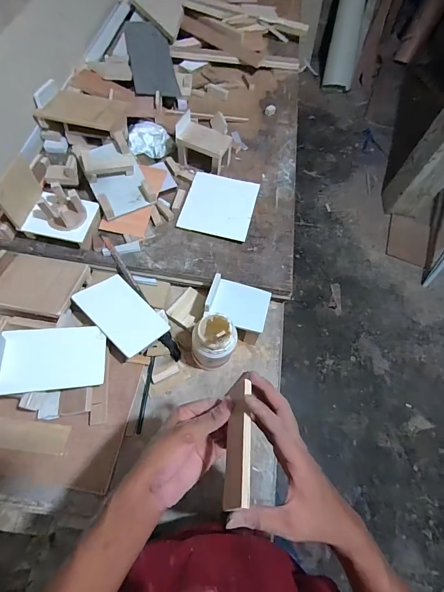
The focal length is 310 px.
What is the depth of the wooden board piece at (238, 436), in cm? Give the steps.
Opposite edges: (243, 378), (235, 510)
Actual size ≈ 12.9 cm
Apparent size = √((243 - 235)² + (510 - 378)²) = 132 px
Depth = focal length × actual size / apparent size = 310 × 12.9 / 132 = 30.3 cm
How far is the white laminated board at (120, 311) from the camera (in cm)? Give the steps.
Opposite edges: (94, 284), (150, 345)
Actual size ≈ 15.8 cm
Apparent size = √((150 - 94)² + (345 - 284)²) = 83 px
Depth = focal length × actual size / apparent size = 310 × 15.8 / 83 = 59.0 cm
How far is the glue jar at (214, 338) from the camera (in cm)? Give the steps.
Opposite edges: (213, 313), (213, 369)
Actual size ≈ 9.9 cm
Apparent size = 369 - 313 = 56 px
Depth = focal length × actual size / apparent size = 310 × 9.9 / 56 = 54.8 cm
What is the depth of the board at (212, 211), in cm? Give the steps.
Opposite edges: (185, 198), (252, 214)
Actual size ≈ 15.9 cm
Apparent size = √((252 - 185)² + (214 - 198)²) = 69 px
Depth = focal length × actual size / apparent size = 310 × 15.9 / 69 = 71.4 cm
